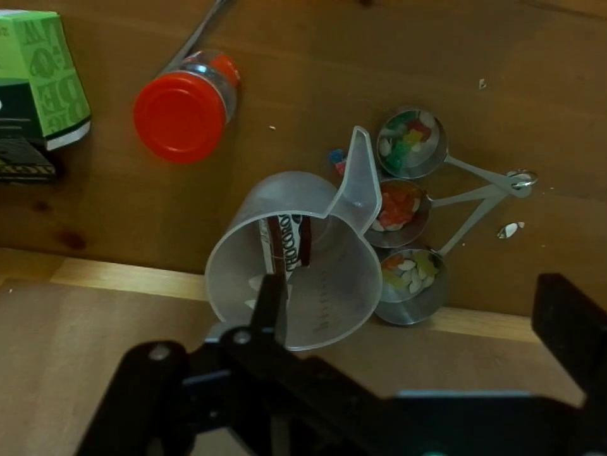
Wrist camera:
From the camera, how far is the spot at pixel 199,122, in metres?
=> 0.290 m
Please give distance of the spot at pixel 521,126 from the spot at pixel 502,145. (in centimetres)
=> 2.3 cm
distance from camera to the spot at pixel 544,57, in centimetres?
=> 39.4 cm
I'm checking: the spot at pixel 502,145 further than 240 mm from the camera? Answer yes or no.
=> Yes
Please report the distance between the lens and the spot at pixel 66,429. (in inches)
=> 13.1 in
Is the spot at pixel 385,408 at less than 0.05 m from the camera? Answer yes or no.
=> No
